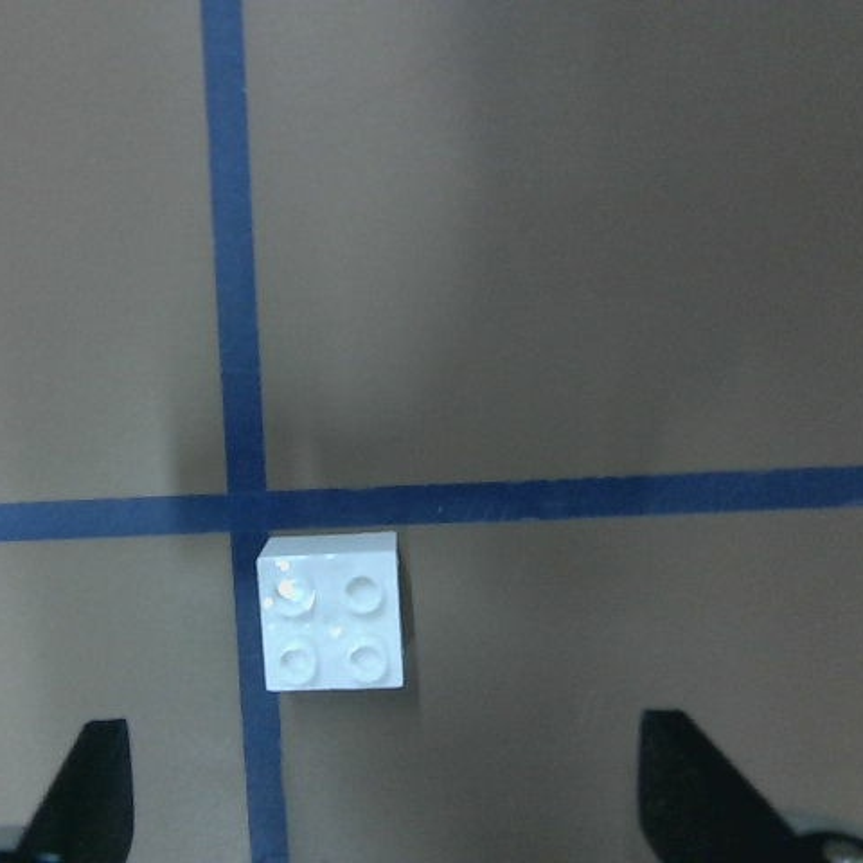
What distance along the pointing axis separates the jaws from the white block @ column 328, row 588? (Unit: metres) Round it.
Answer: Approximately 0.03 metres.
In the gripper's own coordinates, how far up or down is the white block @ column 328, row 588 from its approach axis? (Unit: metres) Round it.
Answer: Up: 0.02 metres.
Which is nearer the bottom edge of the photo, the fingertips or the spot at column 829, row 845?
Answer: The spot at column 829, row 845.
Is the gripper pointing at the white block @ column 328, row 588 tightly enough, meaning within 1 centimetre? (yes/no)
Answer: No.
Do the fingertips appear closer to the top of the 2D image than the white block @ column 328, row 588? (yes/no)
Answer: No.
